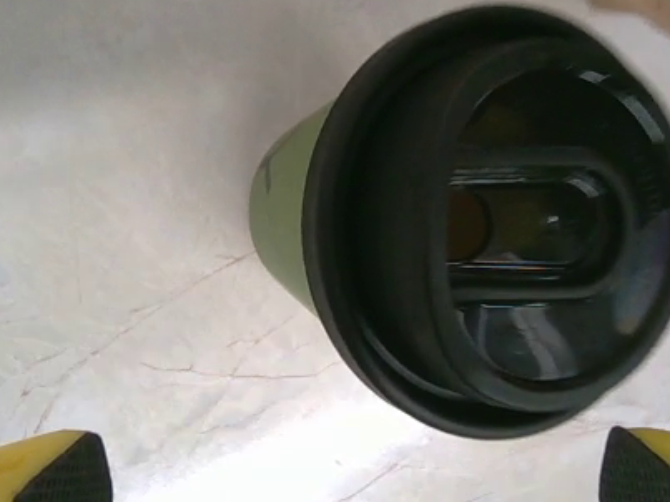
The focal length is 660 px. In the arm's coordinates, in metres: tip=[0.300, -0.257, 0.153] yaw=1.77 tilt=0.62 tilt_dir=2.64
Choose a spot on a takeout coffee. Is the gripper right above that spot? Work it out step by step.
Takeout coffee: at (492, 223)
Where the gripper would land: (181, 325)
Error right in the image ~ 0.034 m
Error up in the image ~ 0.034 m
Image right, in the arm's axes = (cos(yaw), sin(yaw)) = (cos(1.77), sin(1.77)) = (-0.198, 0.980)
Image up, in the arm's axes = (-sin(yaw), cos(yaw)) = (-0.980, -0.198)
Move = error right * image right + error up * image up = 0.034 * (-0.198, 0.980) + 0.034 * (-0.980, -0.198) = (-0.040, 0.027) m
New position = tip + move = (0.300, -0.257) + (-0.040, 0.027) = (0.260, -0.230) m
Distance to move = sqrt((-0.040)**2 + 0.027**2) = 0.048 m
Lined up (within 0.02 m)? 0.048 >= 0.02, so no
